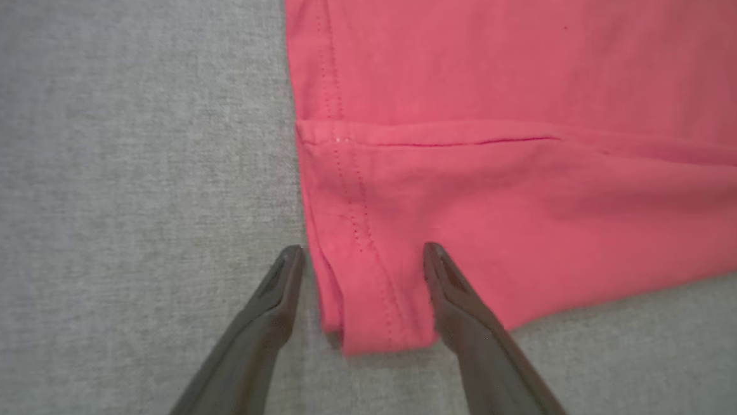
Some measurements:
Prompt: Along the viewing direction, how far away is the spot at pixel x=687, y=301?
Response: Looks like 12.9 centimetres.

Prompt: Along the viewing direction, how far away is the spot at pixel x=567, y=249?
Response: Looks like 11.5 centimetres.

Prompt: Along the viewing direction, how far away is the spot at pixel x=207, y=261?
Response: Looks like 9.2 centimetres.

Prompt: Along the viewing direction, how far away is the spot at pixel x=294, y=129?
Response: Looks like 10.9 centimetres.

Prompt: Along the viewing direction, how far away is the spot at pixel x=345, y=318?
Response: Looks like 9.0 centimetres.

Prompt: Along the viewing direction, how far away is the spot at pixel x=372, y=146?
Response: Looks like 10.6 centimetres.

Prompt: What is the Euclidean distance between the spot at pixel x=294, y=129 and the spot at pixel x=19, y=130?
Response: 8.5 centimetres or so.

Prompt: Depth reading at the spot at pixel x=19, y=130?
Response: It's 9.0 centimetres away.

